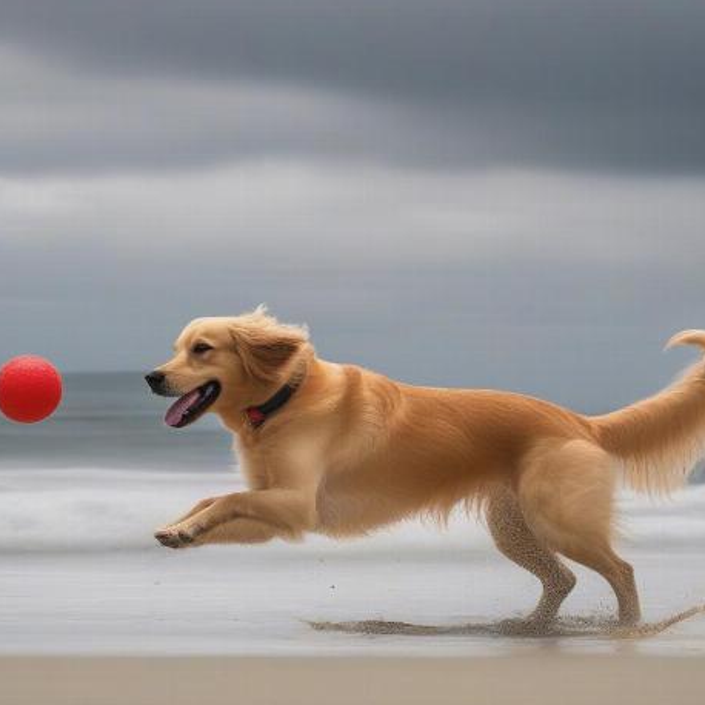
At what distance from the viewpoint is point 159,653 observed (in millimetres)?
6916

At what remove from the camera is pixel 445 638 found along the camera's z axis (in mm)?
7798

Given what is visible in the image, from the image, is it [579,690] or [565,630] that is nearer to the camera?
[579,690]

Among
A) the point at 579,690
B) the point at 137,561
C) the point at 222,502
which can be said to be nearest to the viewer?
the point at 579,690

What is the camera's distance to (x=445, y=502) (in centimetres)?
859

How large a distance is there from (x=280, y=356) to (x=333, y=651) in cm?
159

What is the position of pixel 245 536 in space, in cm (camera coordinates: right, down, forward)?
(-45, 78, 778)

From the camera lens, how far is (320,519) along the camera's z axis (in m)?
8.43

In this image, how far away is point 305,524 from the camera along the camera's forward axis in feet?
26.4

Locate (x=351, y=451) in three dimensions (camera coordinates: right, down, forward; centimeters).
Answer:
(0, 45, 834)

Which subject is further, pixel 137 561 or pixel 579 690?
pixel 137 561

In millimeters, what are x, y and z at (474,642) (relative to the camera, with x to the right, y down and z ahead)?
(506, 1201, 7622)

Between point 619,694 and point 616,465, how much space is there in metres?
2.91

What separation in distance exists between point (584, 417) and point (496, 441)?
516 mm

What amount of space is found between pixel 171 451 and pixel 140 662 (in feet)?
42.1

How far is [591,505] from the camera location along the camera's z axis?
840 cm

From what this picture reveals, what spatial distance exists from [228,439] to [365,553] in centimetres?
892

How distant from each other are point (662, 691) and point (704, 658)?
2.97ft

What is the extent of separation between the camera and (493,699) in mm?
5870

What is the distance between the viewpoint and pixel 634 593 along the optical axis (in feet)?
27.8

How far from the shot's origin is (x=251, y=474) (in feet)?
27.1

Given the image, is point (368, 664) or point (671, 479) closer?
point (368, 664)

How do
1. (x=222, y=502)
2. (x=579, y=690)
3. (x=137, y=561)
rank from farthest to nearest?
(x=137, y=561) → (x=222, y=502) → (x=579, y=690)
